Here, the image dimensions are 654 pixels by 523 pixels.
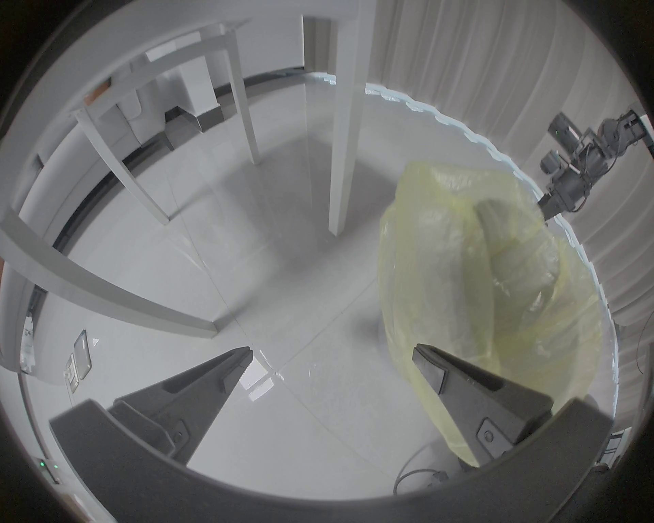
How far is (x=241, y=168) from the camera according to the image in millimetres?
493

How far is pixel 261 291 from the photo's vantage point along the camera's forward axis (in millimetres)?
330

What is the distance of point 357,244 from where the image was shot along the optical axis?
38.3 centimetres

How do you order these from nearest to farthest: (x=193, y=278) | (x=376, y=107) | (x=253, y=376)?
(x=253, y=376), (x=193, y=278), (x=376, y=107)

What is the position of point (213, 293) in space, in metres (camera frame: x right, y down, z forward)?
(-0.237, 0.064, 0.323)

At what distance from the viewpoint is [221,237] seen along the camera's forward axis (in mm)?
380

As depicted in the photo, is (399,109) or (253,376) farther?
(399,109)

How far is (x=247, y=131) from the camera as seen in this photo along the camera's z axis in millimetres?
392

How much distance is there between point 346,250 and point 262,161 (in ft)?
1.364

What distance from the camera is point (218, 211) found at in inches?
16.29

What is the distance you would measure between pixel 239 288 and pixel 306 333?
160mm

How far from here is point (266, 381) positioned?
0.260 metres

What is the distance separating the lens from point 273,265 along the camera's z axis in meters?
0.354

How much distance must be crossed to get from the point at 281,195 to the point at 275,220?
0.085m

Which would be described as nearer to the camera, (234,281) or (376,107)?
(234,281)

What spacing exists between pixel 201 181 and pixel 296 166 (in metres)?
0.321

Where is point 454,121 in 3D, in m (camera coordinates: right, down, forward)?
(0.829, -0.914, 0.787)

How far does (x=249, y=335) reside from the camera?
0.964 feet

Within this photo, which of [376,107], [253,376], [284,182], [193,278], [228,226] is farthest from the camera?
[376,107]

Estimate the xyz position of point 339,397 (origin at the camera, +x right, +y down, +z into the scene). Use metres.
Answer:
(0.021, 0.230, 0.254)

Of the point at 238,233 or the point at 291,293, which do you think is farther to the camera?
the point at 238,233

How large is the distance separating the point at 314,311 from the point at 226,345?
7.09 inches

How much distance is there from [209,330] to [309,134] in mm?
710
